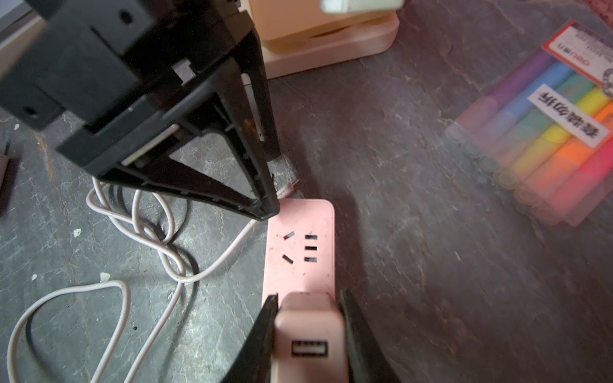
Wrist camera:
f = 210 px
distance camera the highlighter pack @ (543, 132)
155 mm.
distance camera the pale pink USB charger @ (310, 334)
72 mm.
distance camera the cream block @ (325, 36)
186 mm.
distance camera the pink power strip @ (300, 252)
134 mm.
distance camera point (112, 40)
57 mm.
